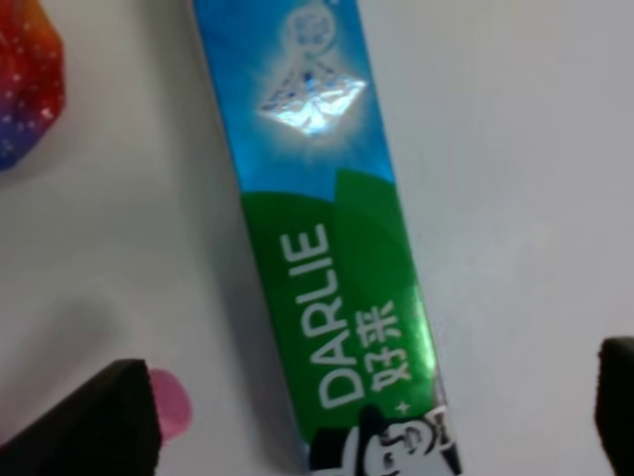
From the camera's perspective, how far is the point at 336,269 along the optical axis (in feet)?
0.648

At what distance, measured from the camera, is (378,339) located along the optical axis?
0.199 metres

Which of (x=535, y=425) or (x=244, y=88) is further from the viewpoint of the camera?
(x=535, y=425)

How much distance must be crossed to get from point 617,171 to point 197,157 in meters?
0.175

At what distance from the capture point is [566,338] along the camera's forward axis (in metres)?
0.256

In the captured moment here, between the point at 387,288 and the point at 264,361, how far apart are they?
6.1 cm

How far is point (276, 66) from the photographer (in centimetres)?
19.5

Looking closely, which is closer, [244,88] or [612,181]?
[244,88]

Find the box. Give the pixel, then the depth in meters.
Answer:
(326, 258), 0.197 meters

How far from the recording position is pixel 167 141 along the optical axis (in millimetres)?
219

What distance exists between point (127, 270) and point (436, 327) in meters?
0.122

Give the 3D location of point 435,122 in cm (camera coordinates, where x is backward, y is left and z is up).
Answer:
(-24.0, -4.7, 4.4)

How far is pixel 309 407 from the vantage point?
195mm

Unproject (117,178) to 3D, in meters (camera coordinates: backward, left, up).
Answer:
(-0.216, 0.071, 0.020)

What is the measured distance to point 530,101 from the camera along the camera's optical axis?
24.8 centimetres

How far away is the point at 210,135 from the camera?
0.728 feet

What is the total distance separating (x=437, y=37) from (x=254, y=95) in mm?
88
